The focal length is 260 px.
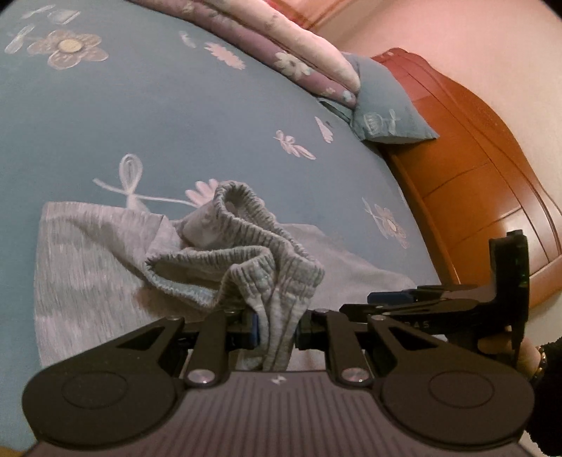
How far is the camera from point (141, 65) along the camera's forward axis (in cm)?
35.5

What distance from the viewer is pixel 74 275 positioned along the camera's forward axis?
165mm

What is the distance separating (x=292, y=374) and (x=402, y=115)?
1.196 m

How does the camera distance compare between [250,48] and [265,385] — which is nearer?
[265,385]

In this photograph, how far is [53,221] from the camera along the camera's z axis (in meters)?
0.166

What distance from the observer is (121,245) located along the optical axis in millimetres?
195

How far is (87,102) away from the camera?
24.5 centimetres

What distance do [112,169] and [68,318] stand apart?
16.7 centimetres

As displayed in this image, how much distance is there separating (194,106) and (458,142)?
1.088 m

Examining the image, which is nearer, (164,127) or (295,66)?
(164,127)

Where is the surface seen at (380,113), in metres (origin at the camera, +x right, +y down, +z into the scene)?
(0.437, -0.538, 0.965)

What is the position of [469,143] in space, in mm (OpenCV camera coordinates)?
(840, -422, 867)

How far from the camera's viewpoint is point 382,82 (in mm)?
1000

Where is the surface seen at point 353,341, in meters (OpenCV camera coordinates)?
(0.025, 0.033, 0.079)

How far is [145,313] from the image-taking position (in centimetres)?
19.1

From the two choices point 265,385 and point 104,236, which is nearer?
point 265,385

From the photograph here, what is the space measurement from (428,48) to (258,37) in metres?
1.201

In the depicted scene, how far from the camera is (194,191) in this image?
306mm

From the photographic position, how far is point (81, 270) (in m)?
0.171

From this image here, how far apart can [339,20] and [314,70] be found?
4.738 feet

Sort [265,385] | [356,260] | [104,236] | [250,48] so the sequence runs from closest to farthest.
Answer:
[265,385], [104,236], [356,260], [250,48]

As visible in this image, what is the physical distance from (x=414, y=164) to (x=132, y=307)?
3.843 feet

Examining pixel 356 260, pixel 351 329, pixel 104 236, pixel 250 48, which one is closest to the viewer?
pixel 351 329
